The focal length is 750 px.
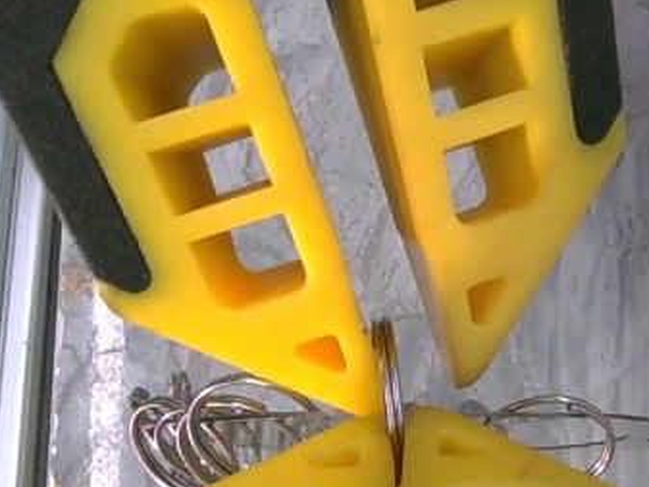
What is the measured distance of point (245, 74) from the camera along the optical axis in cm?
7.6

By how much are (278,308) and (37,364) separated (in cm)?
22.9

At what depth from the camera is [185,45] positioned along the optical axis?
0.272 feet

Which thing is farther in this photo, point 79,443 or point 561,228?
point 79,443

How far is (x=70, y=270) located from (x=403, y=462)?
243 millimetres

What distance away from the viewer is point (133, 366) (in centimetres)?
28.6

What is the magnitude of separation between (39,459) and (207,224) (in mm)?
229

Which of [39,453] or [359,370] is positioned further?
[39,453]

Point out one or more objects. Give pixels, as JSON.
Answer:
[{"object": "keyring", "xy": [388, 384]}]

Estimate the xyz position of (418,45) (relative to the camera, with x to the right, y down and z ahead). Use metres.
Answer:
(0.010, -0.021, 0.077)

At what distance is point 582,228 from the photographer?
29.1 centimetres

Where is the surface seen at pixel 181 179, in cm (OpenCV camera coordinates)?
(-1.6, -0.7, 8.5)

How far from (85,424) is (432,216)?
9.00 inches

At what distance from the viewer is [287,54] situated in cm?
32.1

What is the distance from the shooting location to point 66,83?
0.246 feet

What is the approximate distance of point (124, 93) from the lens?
0.077 meters

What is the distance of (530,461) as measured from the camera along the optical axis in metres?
0.078

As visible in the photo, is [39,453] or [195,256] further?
[39,453]
